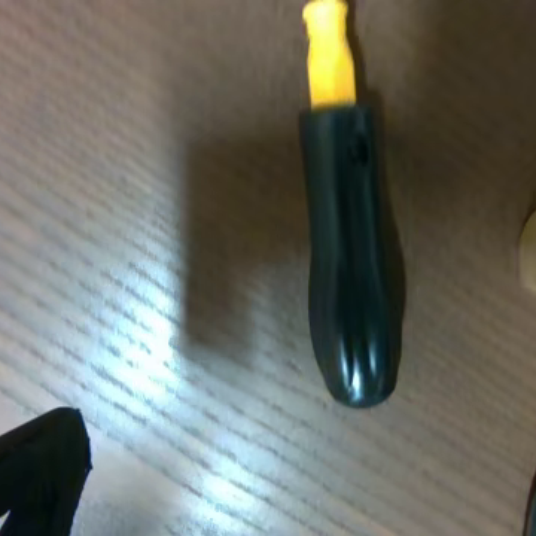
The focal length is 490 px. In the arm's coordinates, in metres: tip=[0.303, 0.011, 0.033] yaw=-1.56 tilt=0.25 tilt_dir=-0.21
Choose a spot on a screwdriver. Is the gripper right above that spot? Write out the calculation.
Screwdriver: pixel (355, 300)
Where the gripper would land: (316, 376)
Error right in the image ≈ 0.009 m
Error up in the image ≈ 0.021 m
Image right, in the arm's axes = (cos(yaw), sin(yaw)) = (cos(-1.56), sin(-1.56)) = (0.011, -1.000)
Image up, in the arm's axes = (-sin(yaw), cos(yaw)) = (1.000, 0.011)
Move = error right · image right + error up · image up = 0.009 · (0.011, -1.000) + 0.021 · (1.000, 0.011) = (0.021, -0.009) m
New position = tip + move = (0.303, 0.011) + (0.021, -0.009) = (0.324, 0.002) m
Length of the move = √(0.021² + (-0.009)²) = 0.023 m
Lined up (within 0.02 m)? 0.023 ≥ 0.02, so no
